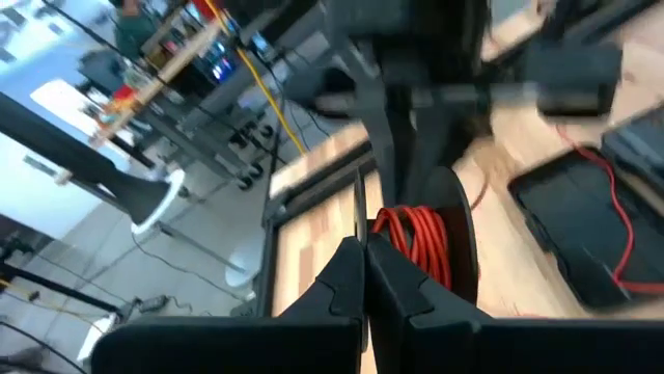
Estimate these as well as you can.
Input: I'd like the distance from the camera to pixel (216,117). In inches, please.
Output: 96.0 in
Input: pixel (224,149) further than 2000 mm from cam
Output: yes
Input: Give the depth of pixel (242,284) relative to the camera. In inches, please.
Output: 75.7 in
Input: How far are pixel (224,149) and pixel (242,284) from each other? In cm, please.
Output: 111.0 cm
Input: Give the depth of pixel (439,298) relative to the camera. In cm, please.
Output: 6.4 cm
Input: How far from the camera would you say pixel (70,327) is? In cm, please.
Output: 282.9 cm
